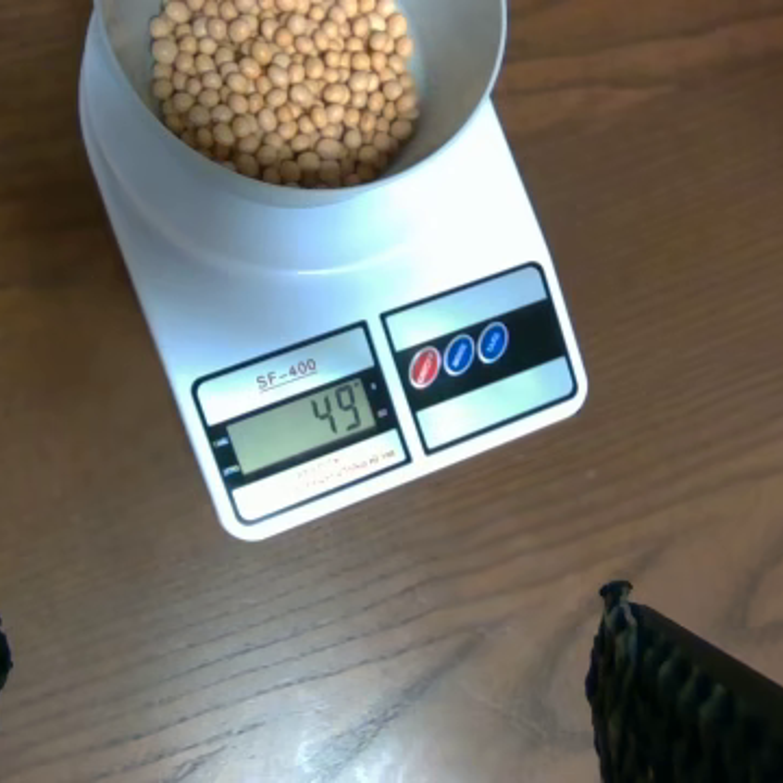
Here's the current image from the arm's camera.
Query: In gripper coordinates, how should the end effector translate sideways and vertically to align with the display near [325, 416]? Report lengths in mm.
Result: 8 mm to the right, 49 mm down.
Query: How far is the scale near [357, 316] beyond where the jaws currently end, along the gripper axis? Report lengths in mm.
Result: Approximately 173 mm.
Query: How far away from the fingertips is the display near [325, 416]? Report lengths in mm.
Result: Approximately 164 mm.
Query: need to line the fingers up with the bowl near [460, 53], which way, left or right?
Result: Right.
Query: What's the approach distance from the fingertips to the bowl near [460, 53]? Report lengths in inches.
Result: Approximately 7.1 in.
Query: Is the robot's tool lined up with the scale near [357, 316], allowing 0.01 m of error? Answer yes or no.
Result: No.
